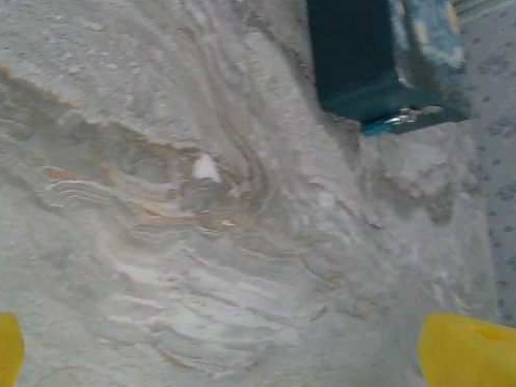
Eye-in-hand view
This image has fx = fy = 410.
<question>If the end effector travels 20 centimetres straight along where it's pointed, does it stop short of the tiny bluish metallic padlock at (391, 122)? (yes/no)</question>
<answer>yes</answer>
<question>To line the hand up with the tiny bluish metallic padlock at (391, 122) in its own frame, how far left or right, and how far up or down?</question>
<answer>right: 16.6 centimetres, down: 4.2 centimetres</answer>
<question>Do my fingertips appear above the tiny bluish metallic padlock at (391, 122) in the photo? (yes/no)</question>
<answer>no</answer>
